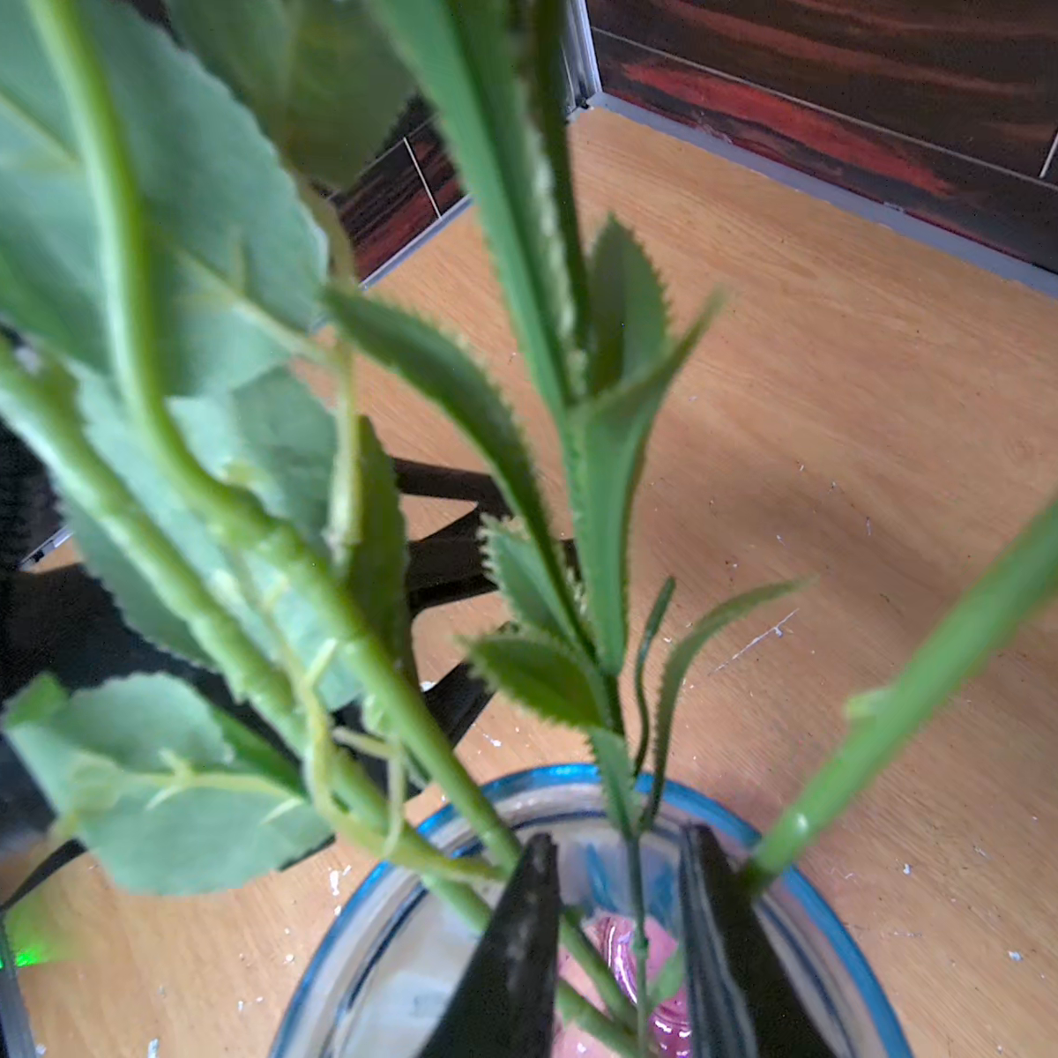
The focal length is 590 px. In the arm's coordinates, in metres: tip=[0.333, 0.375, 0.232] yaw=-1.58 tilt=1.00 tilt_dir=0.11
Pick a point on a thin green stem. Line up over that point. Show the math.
Thin green stem: pixel (634, 880)
Spot straight below the gripper: (690, 885)
Error right in the picture ≈ 0.000 m
Error up in the picture ≈ -0.002 m
Picture right, in the arm's axes = (cos(yaw), sin(yaw)) = (cos(-1.58), sin(-1.58)) = (-0.009, -1.000)
Picture up, in the arm's axes = (-sin(yaw), cos(yaw)) = (1.000, -0.009)
Move = error right × picture right + error up × picture up = 0.000 × (-0.009, -1.000) + (-0.002) × (1.000, -0.009) = (-0.002, 0.000) m
Goal = tip + move = (0.333, 0.375) + (-0.002, 0.000) = (0.331, 0.375) m
Distance to move = √((-0.002)² + 0.000²) = 0.002 m
Lined up before the move (within 0.02 m)? 0.002 < 0.02, so yes
